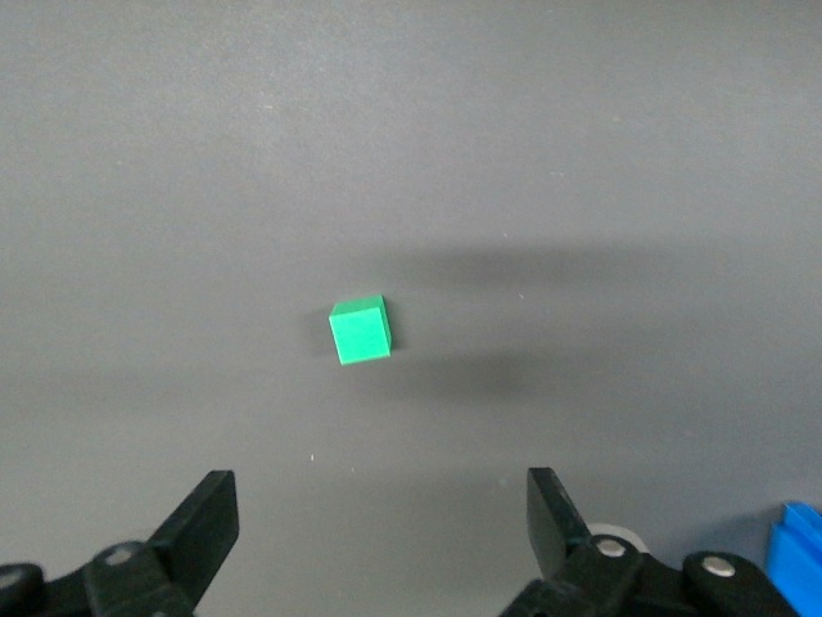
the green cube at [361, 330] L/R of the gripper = left
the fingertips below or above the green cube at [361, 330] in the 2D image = below
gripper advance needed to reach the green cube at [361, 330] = 18.3cm
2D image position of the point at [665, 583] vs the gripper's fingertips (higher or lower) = lower
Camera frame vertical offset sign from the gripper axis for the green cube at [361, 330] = up
